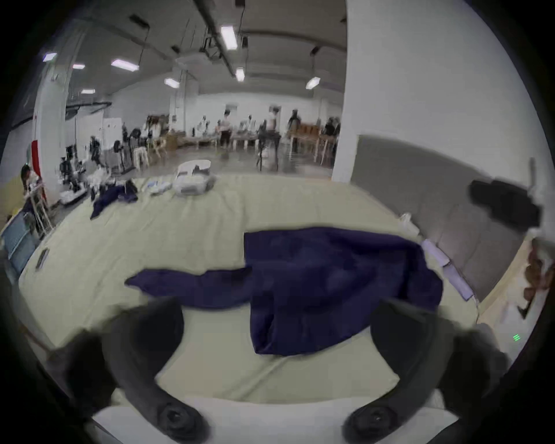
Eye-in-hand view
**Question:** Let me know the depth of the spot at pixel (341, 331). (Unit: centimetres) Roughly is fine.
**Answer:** Depth: 23 centimetres.

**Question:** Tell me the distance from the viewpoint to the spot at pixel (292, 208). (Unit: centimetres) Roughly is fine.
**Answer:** The camera is 63 centimetres from the spot at pixel (292, 208).

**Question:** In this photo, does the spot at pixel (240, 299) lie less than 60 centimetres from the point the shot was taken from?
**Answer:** Yes.

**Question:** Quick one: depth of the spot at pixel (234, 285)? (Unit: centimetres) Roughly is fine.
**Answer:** It's 31 centimetres away.

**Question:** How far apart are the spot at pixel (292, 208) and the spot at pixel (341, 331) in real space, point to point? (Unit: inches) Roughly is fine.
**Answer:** Looks like 19 inches.

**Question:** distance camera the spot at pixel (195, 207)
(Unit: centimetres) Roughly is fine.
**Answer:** Depth: 58 centimetres.

